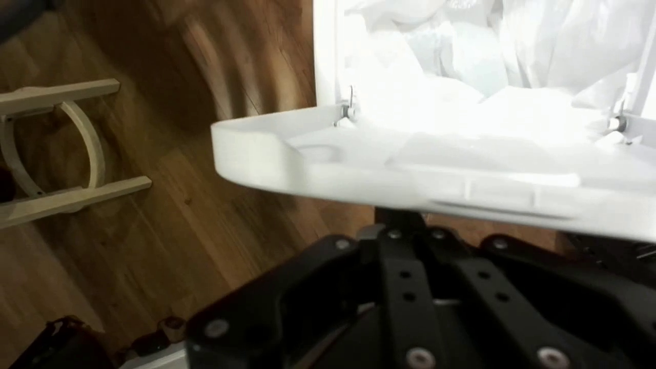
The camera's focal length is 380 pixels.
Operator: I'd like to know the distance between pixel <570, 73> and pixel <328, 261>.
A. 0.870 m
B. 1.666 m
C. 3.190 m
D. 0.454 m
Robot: D
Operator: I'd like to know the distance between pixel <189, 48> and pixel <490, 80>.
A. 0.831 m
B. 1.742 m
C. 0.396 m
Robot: A
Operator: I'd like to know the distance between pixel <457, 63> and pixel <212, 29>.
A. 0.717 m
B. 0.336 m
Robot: A
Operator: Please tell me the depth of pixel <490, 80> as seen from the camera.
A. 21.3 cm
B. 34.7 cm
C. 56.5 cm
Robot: C
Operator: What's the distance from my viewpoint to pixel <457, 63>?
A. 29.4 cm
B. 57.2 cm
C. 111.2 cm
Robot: B
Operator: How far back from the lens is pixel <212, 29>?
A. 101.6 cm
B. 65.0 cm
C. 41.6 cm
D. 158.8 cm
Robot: A
